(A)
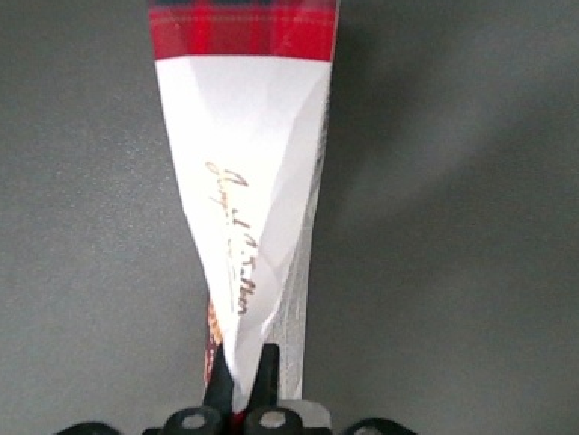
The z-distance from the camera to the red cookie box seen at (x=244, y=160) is 13.0 centimeters.
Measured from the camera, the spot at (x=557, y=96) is 22.0 centimeters away.
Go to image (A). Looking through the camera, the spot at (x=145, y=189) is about 22.9 centimeters away.
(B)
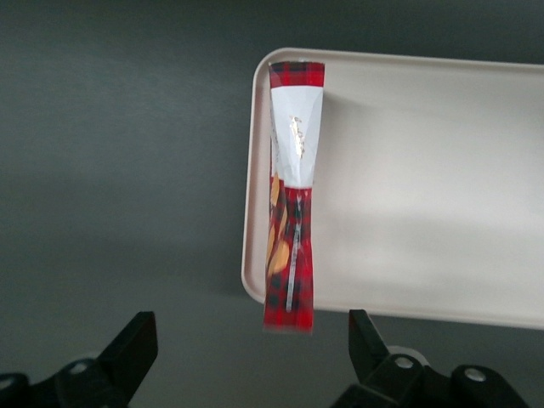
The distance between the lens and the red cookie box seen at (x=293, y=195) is 25.2 centimeters.
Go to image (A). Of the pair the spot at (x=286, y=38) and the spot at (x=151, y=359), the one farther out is the spot at (x=151, y=359).
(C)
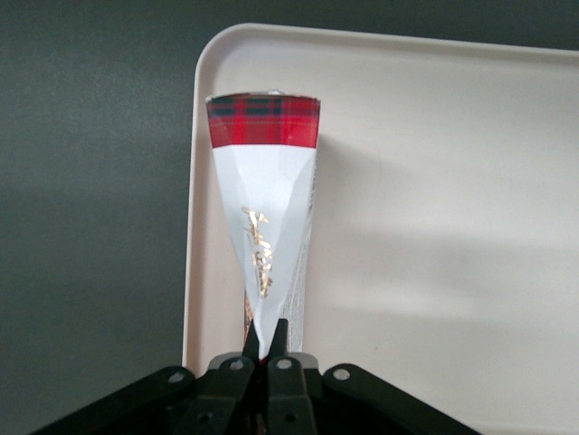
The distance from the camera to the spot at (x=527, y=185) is 23.5 centimeters.
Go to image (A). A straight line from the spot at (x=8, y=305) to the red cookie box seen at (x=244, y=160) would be 15.9 centimeters long.
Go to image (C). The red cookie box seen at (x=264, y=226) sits 12.9 centimeters from the camera.
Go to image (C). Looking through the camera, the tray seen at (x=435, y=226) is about 23.8 centimeters away.
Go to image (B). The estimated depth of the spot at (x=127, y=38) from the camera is 32.8 centimeters.
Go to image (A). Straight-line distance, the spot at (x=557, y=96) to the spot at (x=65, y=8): 19.0 centimeters.
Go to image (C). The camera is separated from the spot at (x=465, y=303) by 24.4 centimeters.
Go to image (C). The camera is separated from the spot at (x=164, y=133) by 23.0 centimeters.
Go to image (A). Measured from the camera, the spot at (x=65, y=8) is 21.7 centimeters away.
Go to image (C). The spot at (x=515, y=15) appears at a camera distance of 22.2 centimeters.
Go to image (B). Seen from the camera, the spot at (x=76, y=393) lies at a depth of 8.9 centimeters.
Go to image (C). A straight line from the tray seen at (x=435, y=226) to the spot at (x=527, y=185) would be 6.7 centimeters long.
